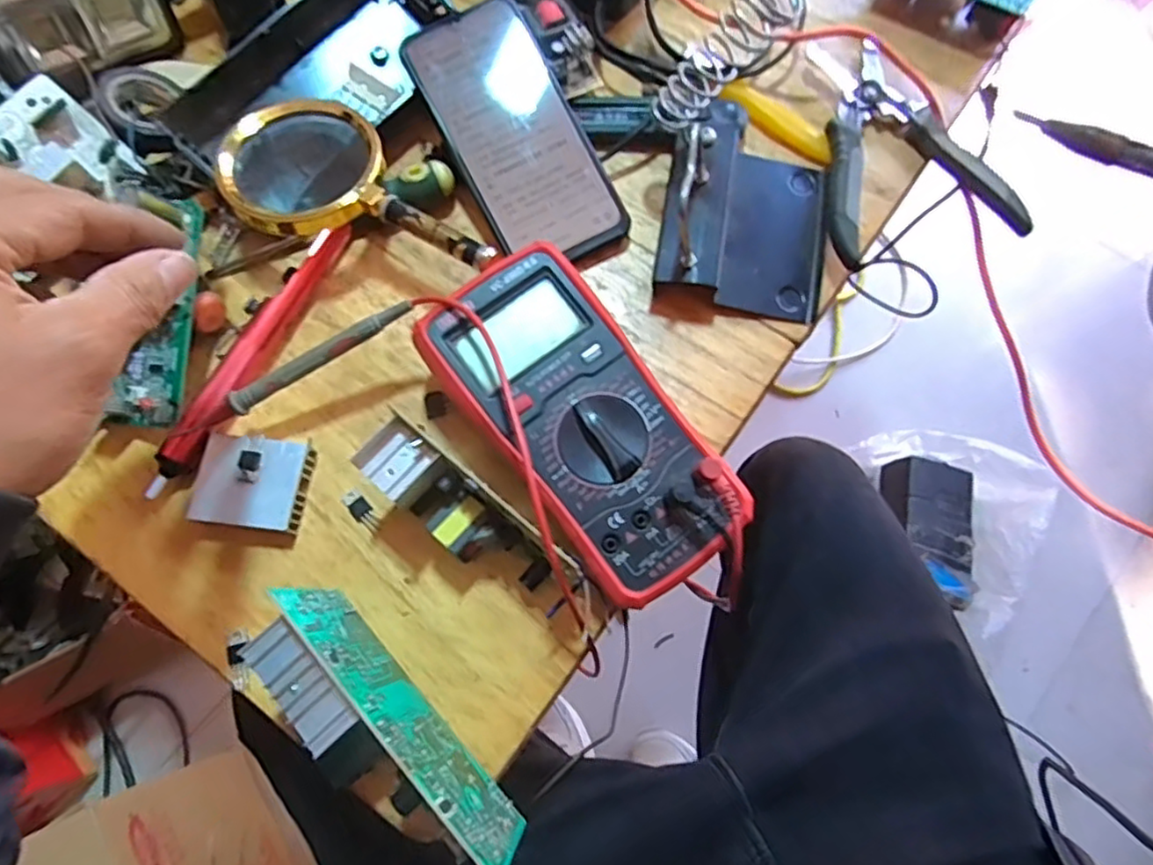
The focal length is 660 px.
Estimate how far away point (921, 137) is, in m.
0.40
